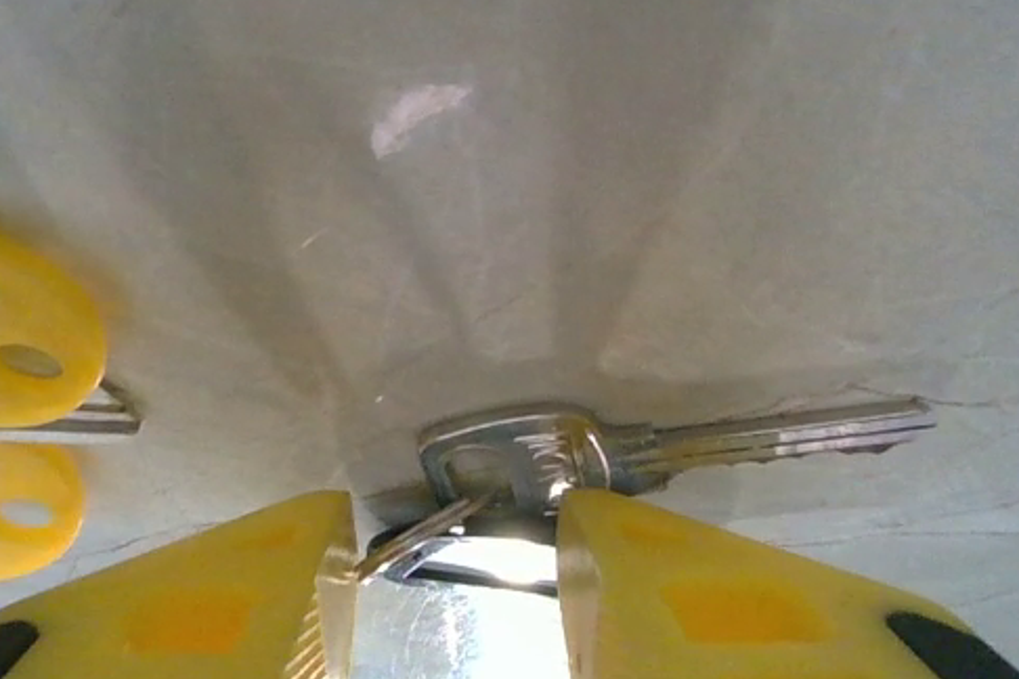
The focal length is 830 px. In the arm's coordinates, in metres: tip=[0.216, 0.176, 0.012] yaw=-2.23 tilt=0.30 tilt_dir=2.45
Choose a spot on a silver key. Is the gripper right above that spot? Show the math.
Silver key: pixel (541, 449)
Spot straight below the gripper: (454, 502)
Gap right in the image ≈ 0.010 m
Gap up in the image ≈ 0.012 m
Image right, in the arm's axes = (cos(yaw), sin(yaw)) = (cos(-2.23), sin(-2.23)) = (-0.612, -0.790)
Image up, in the arm's axes = (-sin(yaw), cos(yaw)) = (0.790, -0.612)
Move = gap right × image right + gap up × image up = 0.010 × (-0.612, -0.790) + 0.012 × (0.790, -0.612) = (0.003, -0.015) m
Goal = tip + move = (0.216, 0.176) + (0.003, -0.015) = (0.219, 0.161) m
Distance to move = √(0.003² + (-0.015)²) = 0.015 m
Lined up (within 0.02 m)? 0.015 < 0.02, so yes
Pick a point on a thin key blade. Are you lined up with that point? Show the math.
Thin key blade: pixel (866, 426)
Spot straight below the gripper: (454, 502)
Gap right in the image ≈ 0.045 m
Gap up in the image ≈ 0.012 m
Image right, in the arm's axes = (cos(yaw), sin(yaw)) = (cos(-2.23), sin(-2.23)) = (-0.612, -0.790)
Image up, in the arm's axes = (-sin(yaw), cos(yaw)) = (0.790, -0.612)
Move = gap right × image right + gap up × image up = 0.045 × (-0.612, -0.790) + 0.012 × (0.790, -0.612) = (-0.018, -0.043) m
Goal = tip + move = (0.216, 0.176) + (-0.018, -0.043) = (0.198, 0.133) m
Distance to move = √((-0.018)² + (-0.043)²) = 0.047 m
Lined up (within 0.02 m)? 0.047 ≥ 0.02, so no
